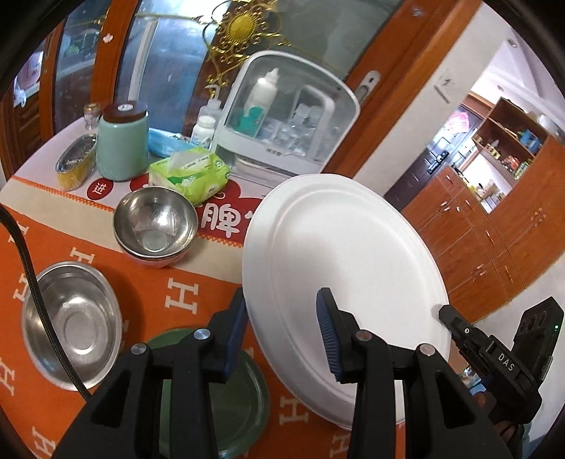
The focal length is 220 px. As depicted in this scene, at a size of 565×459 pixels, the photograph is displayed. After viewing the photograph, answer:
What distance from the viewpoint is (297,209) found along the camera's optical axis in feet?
0.54

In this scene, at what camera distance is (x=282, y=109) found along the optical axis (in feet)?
1.30

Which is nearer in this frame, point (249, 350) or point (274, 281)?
point (274, 281)

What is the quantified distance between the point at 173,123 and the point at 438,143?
305.9 cm

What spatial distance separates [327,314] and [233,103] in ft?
1.34

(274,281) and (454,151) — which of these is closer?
(274,281)

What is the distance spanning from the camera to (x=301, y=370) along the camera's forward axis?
0.09 m

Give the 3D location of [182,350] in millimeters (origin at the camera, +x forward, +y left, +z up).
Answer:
(66, 36, -41)

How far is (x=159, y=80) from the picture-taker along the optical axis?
0.38 metres

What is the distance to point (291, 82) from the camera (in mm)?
358

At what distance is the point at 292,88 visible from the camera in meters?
0.37

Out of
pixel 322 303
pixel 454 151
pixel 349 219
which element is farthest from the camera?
pixel 454 151

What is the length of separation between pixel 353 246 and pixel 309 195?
0.06m

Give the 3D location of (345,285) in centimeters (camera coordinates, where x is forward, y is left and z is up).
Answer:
(15.9, -5.0, -3.5)

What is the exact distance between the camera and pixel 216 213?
0.39 meters

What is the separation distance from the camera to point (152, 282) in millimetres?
261

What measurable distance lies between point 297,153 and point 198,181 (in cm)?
21.6

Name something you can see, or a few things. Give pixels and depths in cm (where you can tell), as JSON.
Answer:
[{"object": "wider steel bowl", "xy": [71, 321]}, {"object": "dark green round plate", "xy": [240, 395], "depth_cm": 21.5}, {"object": "large round white plate", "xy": [339, 268], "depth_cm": 16.5}, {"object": "shiny steel bowl", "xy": [155, 222], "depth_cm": 27.5}, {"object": "green tissue pack", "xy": [191, 173], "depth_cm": 33.5}]
